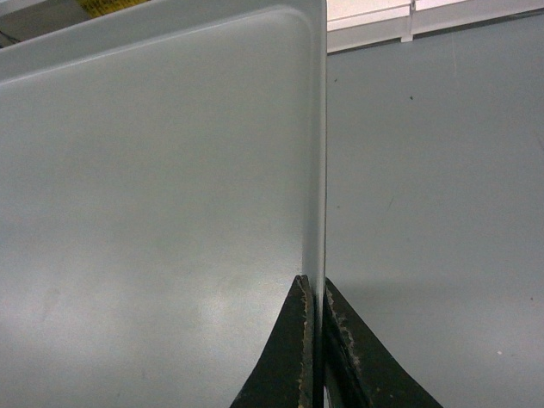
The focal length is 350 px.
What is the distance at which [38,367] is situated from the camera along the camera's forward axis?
0.127 m

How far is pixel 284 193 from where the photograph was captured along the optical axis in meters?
0.123

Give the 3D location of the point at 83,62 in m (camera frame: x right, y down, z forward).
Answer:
(-0.110, -0.083, 0.203)

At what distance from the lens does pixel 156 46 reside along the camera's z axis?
0.186m

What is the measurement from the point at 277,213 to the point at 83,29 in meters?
0.178

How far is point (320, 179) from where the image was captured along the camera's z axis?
0.114m

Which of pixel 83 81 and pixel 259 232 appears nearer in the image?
pixel 259 232

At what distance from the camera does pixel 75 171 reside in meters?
0.165

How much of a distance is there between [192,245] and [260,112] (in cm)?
6.1

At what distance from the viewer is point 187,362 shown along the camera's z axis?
0.351 ft

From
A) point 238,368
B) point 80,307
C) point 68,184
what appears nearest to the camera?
point 238,368

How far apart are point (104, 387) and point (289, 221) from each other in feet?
0.271

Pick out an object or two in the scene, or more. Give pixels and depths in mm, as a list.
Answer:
- tray (151, 212): 139 mm

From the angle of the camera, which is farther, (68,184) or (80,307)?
(68,184)

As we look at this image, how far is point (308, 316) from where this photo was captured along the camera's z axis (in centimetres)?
8.0

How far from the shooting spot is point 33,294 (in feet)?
0.463

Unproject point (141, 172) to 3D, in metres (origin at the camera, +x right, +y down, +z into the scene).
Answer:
(-0.056, -0.014, 0.150)

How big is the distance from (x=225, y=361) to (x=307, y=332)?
4.2 centimetres
